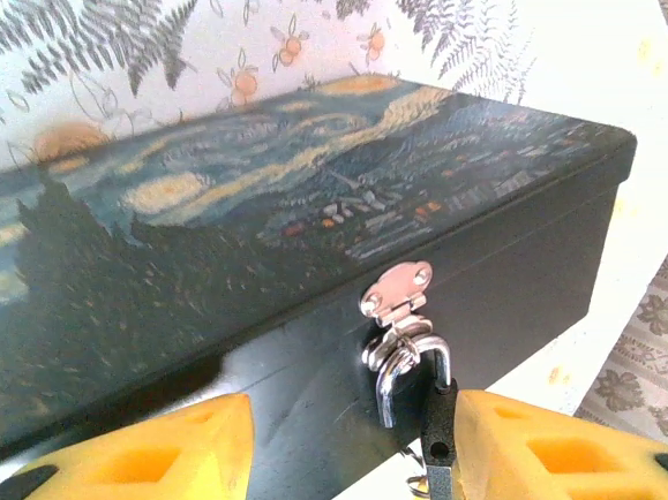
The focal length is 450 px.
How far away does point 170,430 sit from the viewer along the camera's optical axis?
7.4 centimetres

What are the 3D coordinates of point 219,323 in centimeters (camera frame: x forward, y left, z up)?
(10.3, 2.6, -1.7)

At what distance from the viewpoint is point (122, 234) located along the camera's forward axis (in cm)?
14.3

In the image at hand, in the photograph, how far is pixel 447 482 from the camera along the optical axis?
141 millimetres

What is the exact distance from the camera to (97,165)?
205 mm

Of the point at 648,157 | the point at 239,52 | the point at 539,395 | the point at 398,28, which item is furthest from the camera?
the point at 539,395

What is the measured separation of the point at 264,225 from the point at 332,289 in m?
0.038

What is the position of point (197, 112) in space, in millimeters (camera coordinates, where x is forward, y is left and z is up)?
(251, 76, 77)

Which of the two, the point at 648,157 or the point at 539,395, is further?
the point at 539,395

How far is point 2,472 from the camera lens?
0.267 feet

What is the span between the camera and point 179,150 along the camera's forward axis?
0.683ft

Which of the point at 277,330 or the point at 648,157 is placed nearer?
the point at 277,330

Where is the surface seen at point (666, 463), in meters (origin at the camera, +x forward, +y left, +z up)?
(0.061, -0.046, -0.030)

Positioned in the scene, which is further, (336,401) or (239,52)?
(239,52)

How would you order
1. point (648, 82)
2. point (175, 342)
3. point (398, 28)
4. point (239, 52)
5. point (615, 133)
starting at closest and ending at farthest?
point (175, 342), point (615, 133), point (239, 52), point (398, 28), point (648, 82)

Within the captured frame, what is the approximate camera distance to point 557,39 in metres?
0.382

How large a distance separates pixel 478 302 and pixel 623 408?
2.399ft

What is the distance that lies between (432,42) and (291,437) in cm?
28.8

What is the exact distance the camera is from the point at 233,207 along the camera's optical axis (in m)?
0.149

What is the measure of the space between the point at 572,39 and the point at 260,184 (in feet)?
1.215

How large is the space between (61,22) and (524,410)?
0.244 m

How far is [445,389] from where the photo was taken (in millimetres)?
142

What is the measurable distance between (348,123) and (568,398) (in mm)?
633
